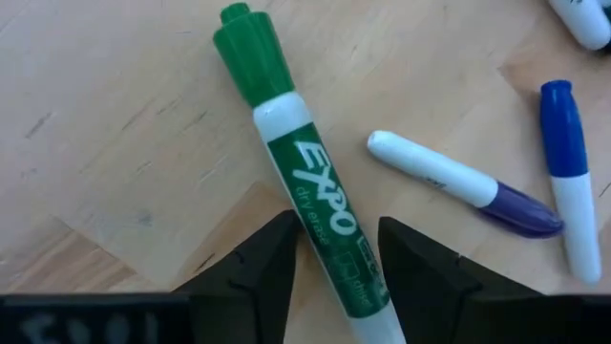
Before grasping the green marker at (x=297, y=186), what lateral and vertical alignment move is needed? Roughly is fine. 1 centimeter to the left, 2 centimeters up
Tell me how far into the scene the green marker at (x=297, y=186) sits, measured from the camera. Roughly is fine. 9 centimeters
